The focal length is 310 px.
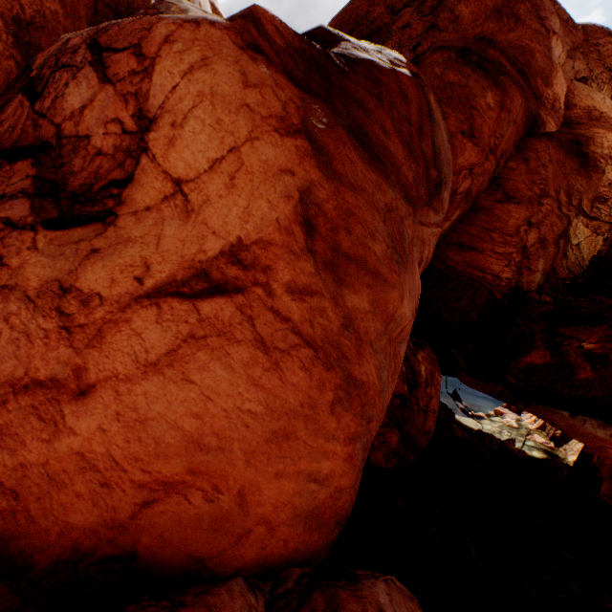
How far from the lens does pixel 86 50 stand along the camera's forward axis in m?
7.89

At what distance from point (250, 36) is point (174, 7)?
134 inches

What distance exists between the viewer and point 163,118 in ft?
23.1

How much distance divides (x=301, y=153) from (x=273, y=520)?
8524 millimetres

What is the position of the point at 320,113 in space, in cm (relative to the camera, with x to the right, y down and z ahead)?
(39, -501, 795)

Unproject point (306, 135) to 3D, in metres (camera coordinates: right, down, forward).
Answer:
(0.01, -4.18, 7.50)

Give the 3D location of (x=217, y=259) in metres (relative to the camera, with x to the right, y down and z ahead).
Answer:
(-1.96, -1.03, 6.80)

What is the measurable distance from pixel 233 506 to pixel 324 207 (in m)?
7.08

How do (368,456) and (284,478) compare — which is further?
(368,456)

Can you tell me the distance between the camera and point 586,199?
60.9ft

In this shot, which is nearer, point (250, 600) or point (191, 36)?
point (250, 600)

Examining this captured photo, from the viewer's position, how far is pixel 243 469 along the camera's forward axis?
257 inches

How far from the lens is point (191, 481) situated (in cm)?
632

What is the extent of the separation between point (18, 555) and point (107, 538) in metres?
1.66

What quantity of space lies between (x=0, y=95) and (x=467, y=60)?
1987 cm

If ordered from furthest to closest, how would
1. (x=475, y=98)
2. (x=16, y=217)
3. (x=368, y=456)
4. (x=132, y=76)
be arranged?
(x=475, y=98), (x=368, y=456), (x=132, y=76), (x=16, y=217)

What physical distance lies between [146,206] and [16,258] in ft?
8.74

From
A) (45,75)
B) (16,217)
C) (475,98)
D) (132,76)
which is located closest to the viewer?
(16,217)

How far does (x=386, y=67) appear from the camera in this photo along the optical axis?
9695mm

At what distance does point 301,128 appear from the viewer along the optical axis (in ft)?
24.6

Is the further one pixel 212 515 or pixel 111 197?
pixel 111 197

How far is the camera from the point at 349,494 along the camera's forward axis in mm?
8273

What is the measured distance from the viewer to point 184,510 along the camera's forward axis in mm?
6309
